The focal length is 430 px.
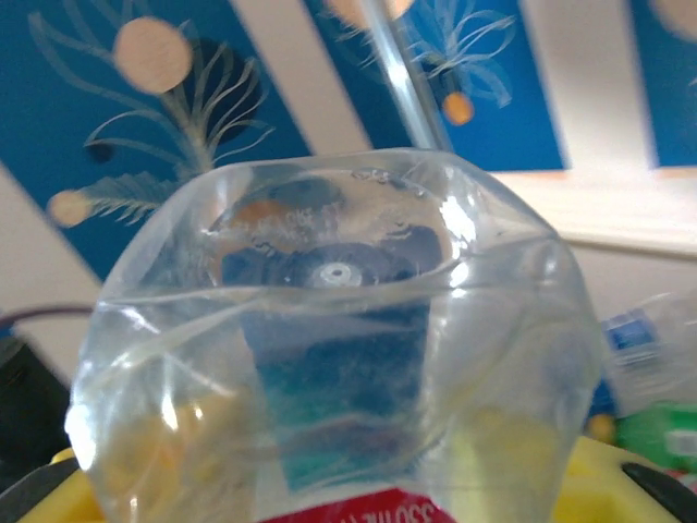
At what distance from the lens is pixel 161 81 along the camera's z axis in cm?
63.8

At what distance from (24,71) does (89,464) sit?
692 mm

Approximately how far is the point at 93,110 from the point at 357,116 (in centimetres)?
43.4

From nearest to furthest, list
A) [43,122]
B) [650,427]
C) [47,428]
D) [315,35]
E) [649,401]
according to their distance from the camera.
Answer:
1. [47,428]
2. [650,427]
3. [649,401]
4. [43,122]
5. [315,35]

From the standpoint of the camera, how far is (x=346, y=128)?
0.794 m

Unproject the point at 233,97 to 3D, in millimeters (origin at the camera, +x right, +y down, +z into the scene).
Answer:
(-183, -266, 691)

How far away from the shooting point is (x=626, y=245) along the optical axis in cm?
66.5

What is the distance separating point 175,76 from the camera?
0.647 metres

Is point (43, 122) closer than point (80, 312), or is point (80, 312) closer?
point (43, 122)

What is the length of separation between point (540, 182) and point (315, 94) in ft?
1.385

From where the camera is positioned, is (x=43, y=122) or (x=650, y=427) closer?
(x=650, y=427)

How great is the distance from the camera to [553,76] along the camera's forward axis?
0.603 meters

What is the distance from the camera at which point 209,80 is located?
2.198ft

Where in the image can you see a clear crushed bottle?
(338,327)

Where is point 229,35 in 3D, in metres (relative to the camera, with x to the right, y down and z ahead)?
(-0.185, -0.358, 0.672)

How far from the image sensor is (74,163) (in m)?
0.603

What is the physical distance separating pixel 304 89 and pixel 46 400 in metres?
0.631

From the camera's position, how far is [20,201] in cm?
58.1
